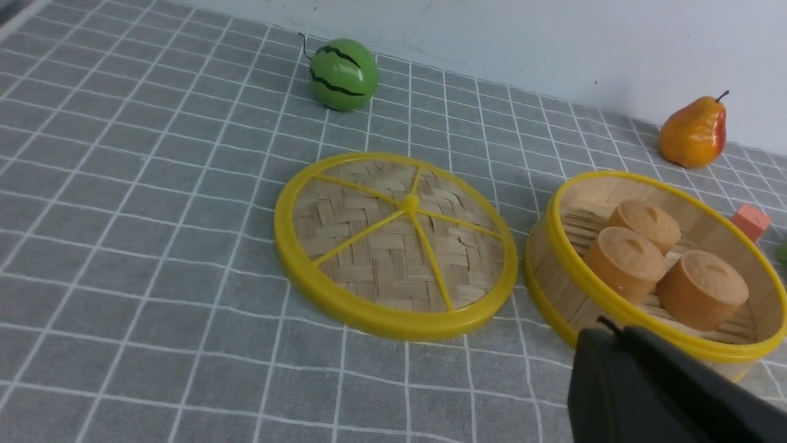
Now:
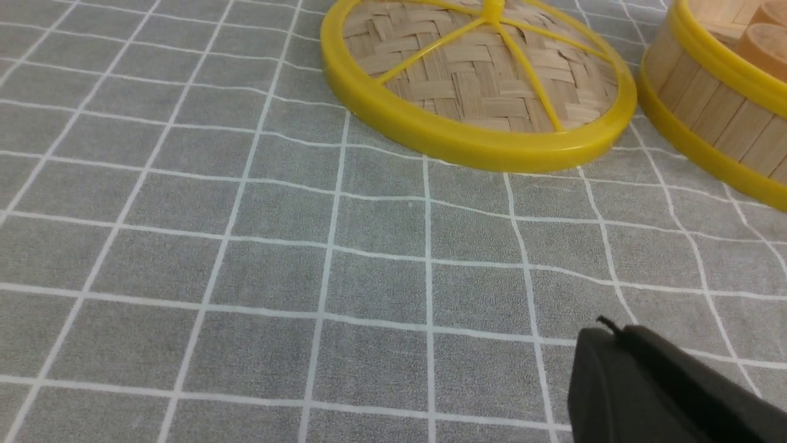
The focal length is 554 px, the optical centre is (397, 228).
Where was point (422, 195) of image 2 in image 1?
[337, 366]
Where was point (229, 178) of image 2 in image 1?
[187, 351]
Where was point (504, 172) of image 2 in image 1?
[406, 341]
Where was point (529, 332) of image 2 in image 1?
out of view
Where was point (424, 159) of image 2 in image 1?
[344, 329]
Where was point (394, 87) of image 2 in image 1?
[326, 269]
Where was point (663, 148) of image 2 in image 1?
[533, 318]
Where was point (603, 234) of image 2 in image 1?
[472, 402]
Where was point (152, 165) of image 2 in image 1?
[129, 338]
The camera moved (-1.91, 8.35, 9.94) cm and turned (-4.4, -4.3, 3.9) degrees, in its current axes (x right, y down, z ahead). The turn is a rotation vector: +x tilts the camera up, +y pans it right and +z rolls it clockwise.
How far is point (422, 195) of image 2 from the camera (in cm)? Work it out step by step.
Match in image 1: (337, 366)
Lens distortion: small
Corrected for the turn = (337, 366) rotated by (4.4, 4.3, -3.9) degrees = (387, 323)
Shift in y = 323 - 195 = 128 px
Pixels from centre = 323 - 228 = 95 px
Depth = (focal length * move down - pixels from centre * move ahead) / shift = (554 * 8.35 - 95 * 9.94) / 128 = (4625.9 - 944.3) / 128 = 3681.6 / 128 = 28.8 cm
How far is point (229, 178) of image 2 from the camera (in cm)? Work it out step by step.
Match in image 1: (187, 351)
Lens distortion: small
Corrected for the turn = (187, 351) rotated by (4.4, 4.3, -3.9) degrees = (243, 317)
Shift in y = 317 - 178 = 139 px
Pixels from centre = 317 - 228 = 89 px
Depth = (focal length * move down - pixels from centre * move ahead) / shift = (554 * 8.35 - 89 * 9.94) / 139 = (4625.9 - 884.66) / 139 = 3741.24 / 139 = 26.9 cm
